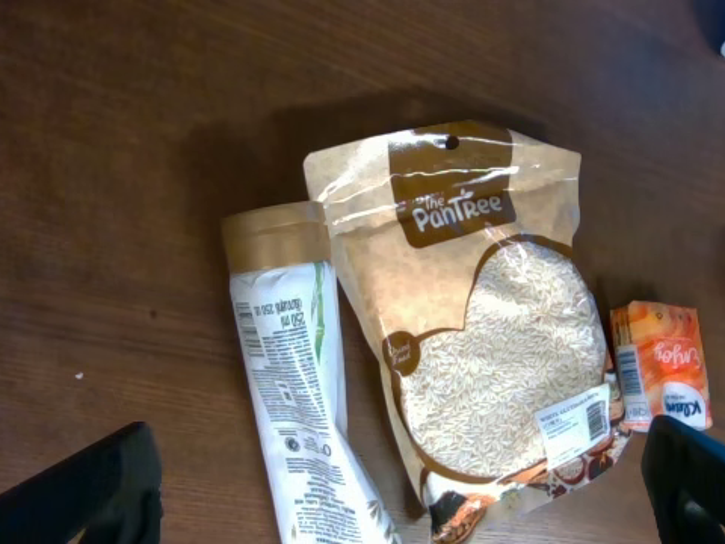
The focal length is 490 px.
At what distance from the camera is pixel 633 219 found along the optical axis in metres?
0.316

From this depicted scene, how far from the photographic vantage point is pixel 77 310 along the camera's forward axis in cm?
24.3

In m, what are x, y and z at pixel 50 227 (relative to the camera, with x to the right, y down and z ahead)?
(-0.145, -0.021, 0.241)

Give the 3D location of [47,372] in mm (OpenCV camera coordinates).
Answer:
(-146, 47, 240)

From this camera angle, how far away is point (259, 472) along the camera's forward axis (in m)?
0.260

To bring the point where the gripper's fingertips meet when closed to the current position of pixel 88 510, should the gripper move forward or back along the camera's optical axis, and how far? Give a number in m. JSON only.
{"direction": "back", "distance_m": 0.017}

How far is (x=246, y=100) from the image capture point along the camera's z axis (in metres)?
0.261

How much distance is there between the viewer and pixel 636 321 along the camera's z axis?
0.938ft

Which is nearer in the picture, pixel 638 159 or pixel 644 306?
pixel 644 306

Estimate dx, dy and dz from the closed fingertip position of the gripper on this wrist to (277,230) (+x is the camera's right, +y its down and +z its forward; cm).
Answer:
(-4.3, -5.2, 11.9)

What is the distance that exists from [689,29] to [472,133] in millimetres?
208

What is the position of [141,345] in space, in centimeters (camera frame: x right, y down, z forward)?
(-10.7, 3.6, 24.9)

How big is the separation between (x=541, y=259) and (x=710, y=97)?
0.199m

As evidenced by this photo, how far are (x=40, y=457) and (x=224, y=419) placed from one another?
0.268ft

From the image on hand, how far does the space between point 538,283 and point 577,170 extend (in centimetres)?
7.2

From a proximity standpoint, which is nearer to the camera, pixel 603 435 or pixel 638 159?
pixel 603 435

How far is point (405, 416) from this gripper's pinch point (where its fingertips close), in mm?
172

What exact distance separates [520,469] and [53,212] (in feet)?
0.893

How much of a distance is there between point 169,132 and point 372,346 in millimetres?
149

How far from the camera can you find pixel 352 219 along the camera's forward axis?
259mm

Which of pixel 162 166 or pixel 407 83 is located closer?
pixel 162 166

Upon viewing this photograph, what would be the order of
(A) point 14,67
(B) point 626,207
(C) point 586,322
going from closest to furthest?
(A) point 14,67, (C) point 586,322, (B) point 626,207

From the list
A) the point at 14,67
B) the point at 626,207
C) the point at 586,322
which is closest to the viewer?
the point at 14,67

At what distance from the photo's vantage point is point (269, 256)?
213 mm

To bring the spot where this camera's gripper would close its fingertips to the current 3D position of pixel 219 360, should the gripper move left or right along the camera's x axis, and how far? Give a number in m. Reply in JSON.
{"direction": "left", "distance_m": 0.079}

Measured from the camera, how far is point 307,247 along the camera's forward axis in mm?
216

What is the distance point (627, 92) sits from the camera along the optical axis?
1.035 ft
